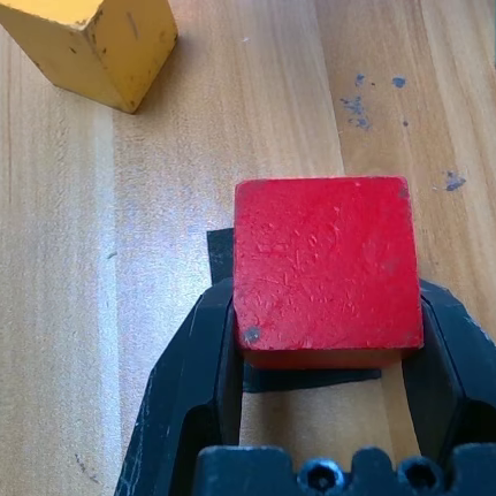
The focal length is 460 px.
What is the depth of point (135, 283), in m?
0.15
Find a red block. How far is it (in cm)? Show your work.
Pixel: (326, 298)
Endpoints: (234, 274), (416, 271)
Span in the image = sqrt((416 - 234)^2 + (274 - 271)^2) = 182 px
True span: about 3.6 cm
Depth = focal length * true span / span in the image = 460 * 3.6 / 182 = 9.1 cm
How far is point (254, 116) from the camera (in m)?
0.16
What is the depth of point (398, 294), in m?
0.09
